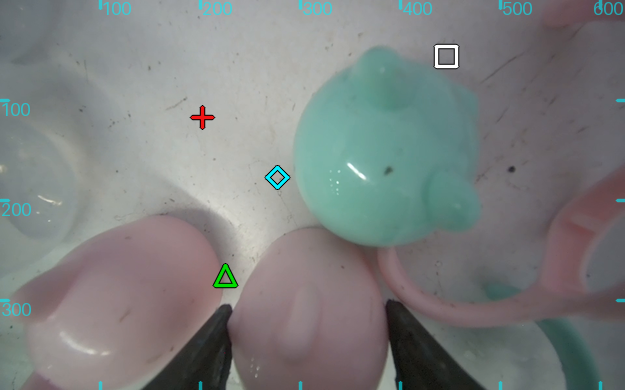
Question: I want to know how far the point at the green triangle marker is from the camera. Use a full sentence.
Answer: By my estimate, the point at the green triangle marker is 12.1 centimeters from the camera.

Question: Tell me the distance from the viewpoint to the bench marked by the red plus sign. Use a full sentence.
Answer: Looking through the camera, the bench marked by the red plus sign is about 11.0 centimeters away.

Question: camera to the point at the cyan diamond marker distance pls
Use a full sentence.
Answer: The camera sees the point at the cyan diamond marker at a depth of 11.0 centimeters.

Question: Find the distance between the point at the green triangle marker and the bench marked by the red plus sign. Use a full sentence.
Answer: distance from the point at the green triangle marker to the bench marked by the red plus sign is roughly 7.9 centimeters

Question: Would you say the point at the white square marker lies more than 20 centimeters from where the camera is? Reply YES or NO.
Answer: NO.

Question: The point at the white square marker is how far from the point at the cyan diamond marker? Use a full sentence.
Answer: The distance from the point at the cyan diamond marker to the point at the white square marker is 9.3 centimeters.

